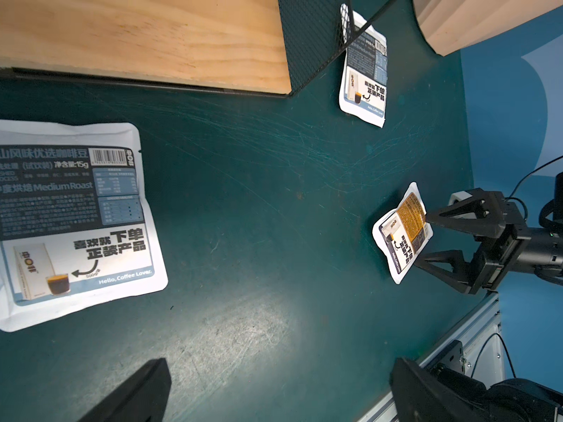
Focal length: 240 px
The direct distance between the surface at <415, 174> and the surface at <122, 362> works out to 43.8 centimetres.
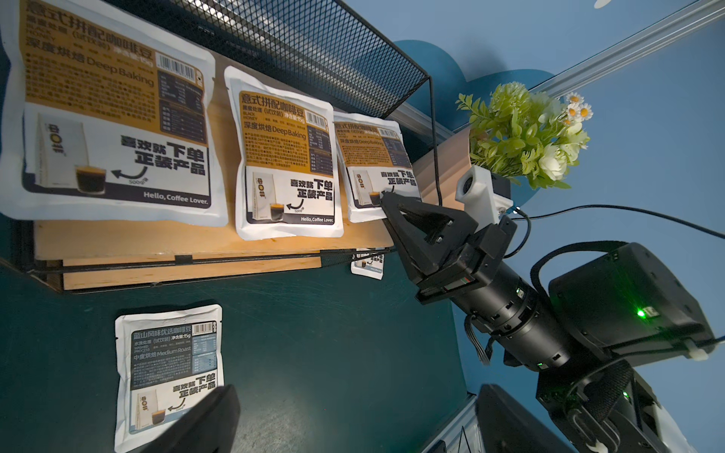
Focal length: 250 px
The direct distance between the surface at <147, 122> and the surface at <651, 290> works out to 32.1 centimetres.
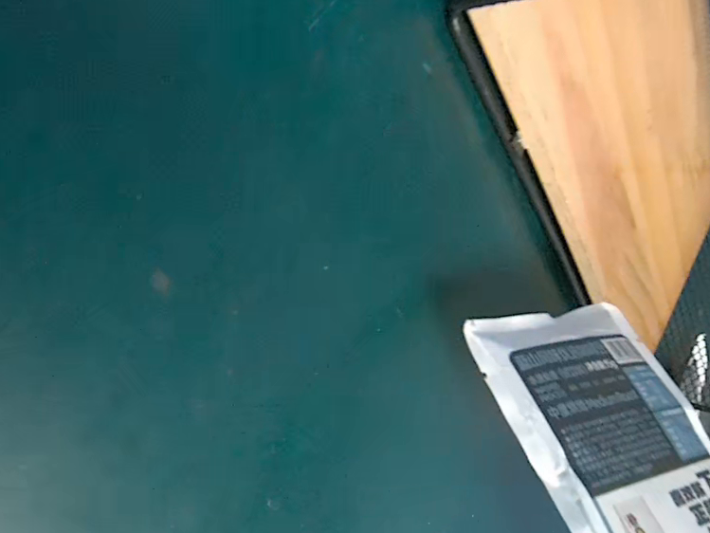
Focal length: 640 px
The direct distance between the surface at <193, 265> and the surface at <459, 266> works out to 13.3 centimetres.
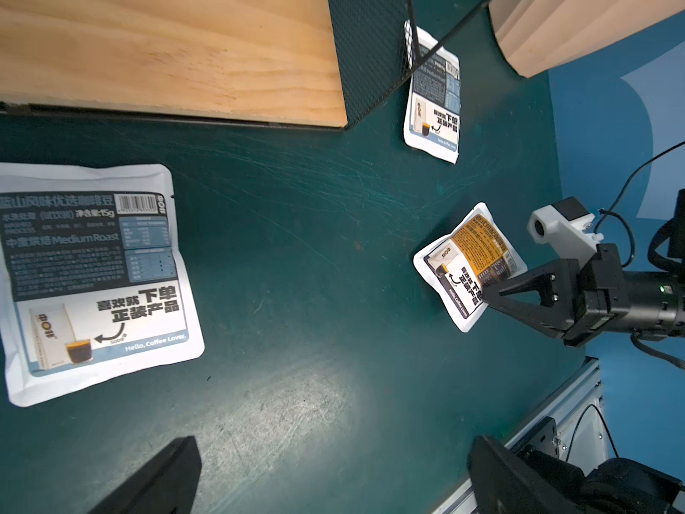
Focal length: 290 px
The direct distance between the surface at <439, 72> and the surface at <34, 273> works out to 39.1 centimetres.
